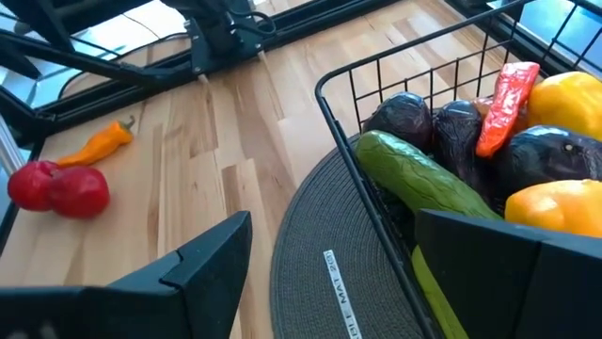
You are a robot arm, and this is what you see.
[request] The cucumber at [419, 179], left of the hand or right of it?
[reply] right
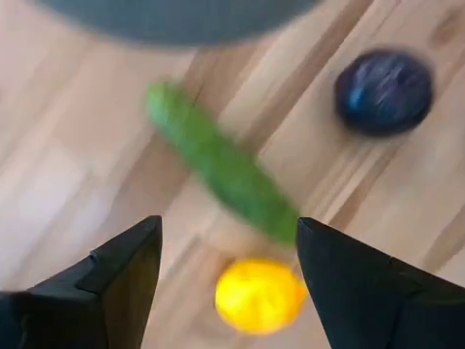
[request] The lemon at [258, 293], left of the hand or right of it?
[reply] right
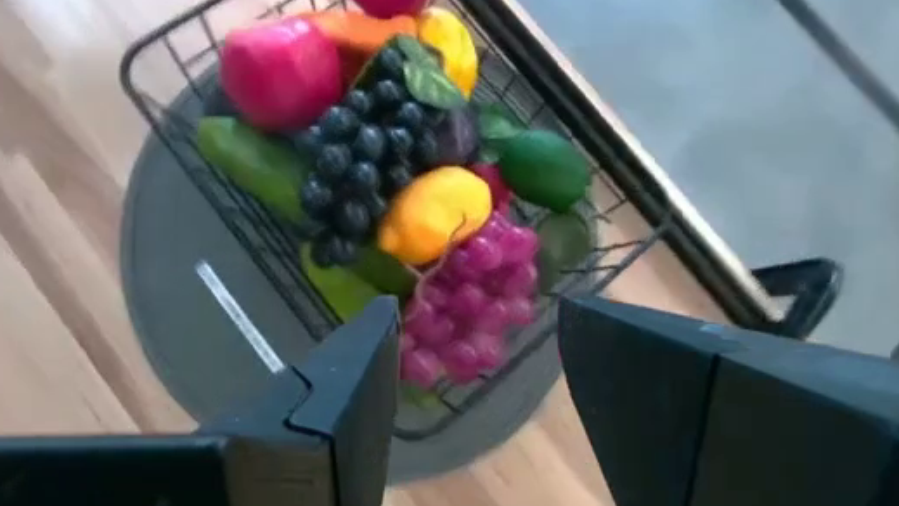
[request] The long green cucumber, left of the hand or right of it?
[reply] left
